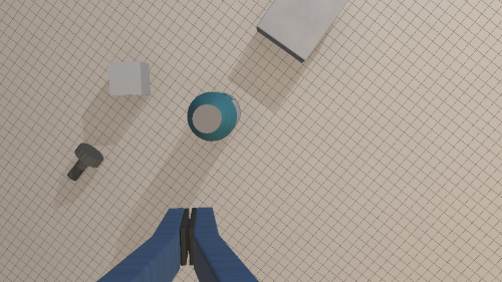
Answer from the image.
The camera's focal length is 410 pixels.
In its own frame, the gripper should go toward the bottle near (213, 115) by 4 millimeters right and 6 millimeters up.
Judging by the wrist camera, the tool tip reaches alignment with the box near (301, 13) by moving up.
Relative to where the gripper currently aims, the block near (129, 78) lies 104 millimeters left and 43 millimeters up.
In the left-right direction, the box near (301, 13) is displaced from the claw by 111 millimeters right.
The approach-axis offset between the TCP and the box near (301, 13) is 381 millimeters.
